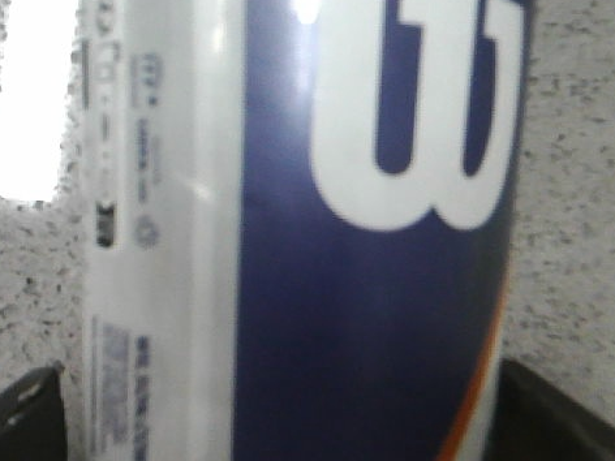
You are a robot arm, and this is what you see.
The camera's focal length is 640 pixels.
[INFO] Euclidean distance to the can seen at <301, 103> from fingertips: 6 cm.
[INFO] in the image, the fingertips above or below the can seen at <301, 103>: Below.
